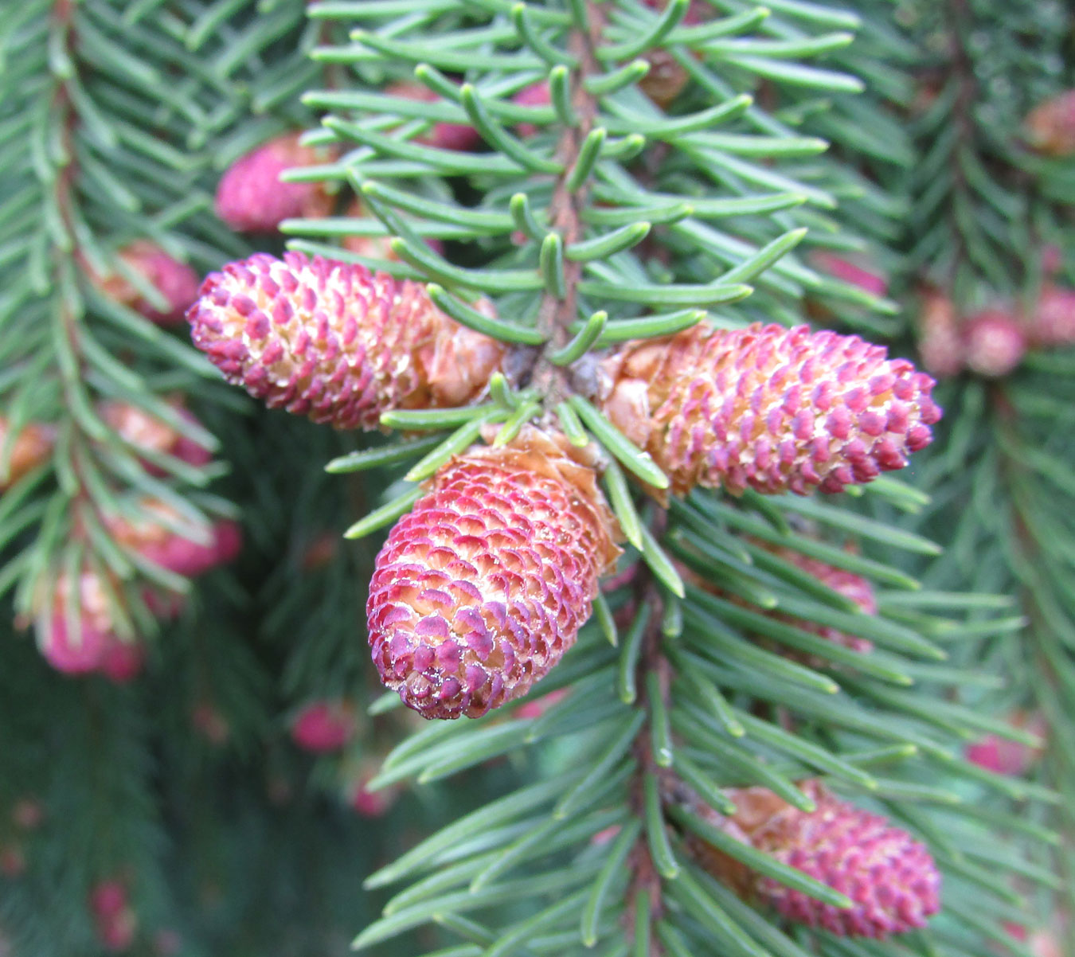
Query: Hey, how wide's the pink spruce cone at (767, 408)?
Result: around 1.2 centimeters
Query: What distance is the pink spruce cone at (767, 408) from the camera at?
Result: around 10.2 centimeters
